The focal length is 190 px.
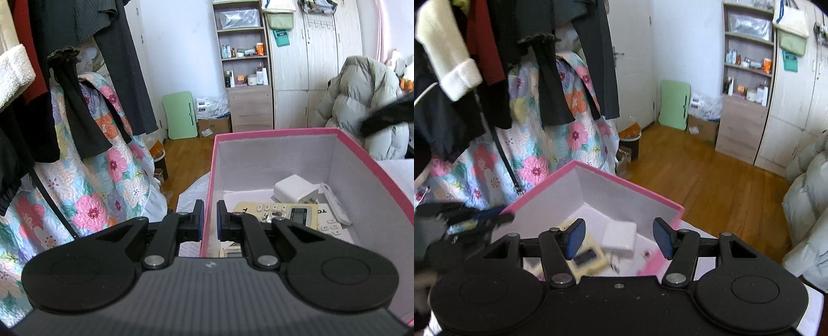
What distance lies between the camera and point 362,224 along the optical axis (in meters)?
0.192

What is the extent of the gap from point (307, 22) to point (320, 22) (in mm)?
160

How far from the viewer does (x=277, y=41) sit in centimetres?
152.3

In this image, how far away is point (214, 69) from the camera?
6.777 feet

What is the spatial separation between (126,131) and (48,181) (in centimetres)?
55.6

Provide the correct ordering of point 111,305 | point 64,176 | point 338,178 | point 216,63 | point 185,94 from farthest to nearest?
point 185,94
point 216,63
point 64,176
point 338,178
point 111,305

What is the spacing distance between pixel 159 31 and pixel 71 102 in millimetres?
1800

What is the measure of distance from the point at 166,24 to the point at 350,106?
2.082m

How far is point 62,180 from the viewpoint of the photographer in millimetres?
507

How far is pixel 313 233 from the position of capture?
6.9 cm

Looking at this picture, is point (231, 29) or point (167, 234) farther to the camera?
point (231, 29)

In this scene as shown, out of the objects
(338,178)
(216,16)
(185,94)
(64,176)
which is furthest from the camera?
(185,94)

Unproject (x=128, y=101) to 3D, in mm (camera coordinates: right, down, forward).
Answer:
(-374, -270, 812)

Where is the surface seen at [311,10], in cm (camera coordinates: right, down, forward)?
(97.3, -141.8, 119.7)

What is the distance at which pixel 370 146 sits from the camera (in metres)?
0.653

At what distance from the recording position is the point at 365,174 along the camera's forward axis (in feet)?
0.629

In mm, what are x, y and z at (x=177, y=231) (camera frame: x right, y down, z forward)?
(-15, 34, 86)

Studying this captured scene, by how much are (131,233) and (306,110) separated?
7.133 ft

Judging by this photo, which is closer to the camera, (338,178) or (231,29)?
(338,178)

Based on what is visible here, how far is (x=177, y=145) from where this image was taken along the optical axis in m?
2.362

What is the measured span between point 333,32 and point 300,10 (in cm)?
42.9

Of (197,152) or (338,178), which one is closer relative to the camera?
(338,178)

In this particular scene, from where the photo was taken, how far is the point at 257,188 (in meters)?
0.329
